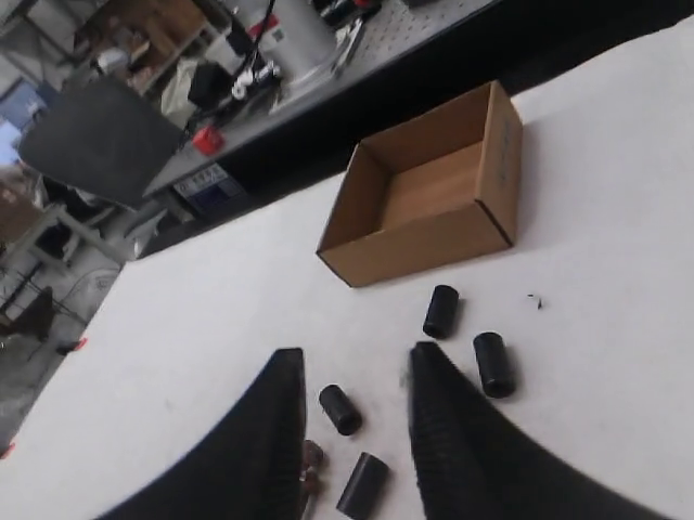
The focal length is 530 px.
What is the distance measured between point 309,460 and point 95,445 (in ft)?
0.949

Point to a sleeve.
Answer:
[341,408]

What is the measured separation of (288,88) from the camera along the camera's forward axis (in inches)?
33.90

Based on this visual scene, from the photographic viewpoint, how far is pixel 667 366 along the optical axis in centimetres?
25.1

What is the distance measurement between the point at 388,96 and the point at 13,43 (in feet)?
12.389

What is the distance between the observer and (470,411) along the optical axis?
0.085 m

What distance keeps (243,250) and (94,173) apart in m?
1.190

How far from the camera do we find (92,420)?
21.99 inches

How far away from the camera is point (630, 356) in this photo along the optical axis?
0.265 m

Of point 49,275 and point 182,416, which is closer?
point 182,416

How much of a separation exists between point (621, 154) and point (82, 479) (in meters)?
0.526

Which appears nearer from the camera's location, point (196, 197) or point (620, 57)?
point (620, 57)

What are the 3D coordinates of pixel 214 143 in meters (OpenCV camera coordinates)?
(-0.228, -0.163, 0.890)

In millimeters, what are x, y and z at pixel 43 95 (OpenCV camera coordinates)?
(-2011, -955, 3522)

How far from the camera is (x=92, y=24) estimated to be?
11.742ft

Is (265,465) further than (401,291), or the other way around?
(401,291)

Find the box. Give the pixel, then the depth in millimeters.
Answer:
(419,245), 392 millimeters

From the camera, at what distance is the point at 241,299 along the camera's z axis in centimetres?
54.4

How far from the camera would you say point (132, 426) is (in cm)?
50.4
